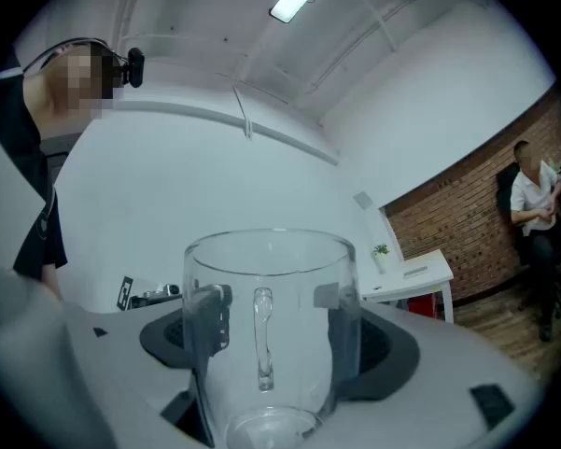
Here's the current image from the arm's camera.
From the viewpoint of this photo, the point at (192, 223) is 46.2 cm away.
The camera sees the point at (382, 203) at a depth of 139.4 cm.
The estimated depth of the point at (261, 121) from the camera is 96.2 cm.
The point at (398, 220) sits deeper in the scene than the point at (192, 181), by 83.9 cm.
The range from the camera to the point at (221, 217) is 54.1 cm.
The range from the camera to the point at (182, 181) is 49.7 cm.
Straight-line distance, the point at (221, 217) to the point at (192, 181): 20.6 cm.
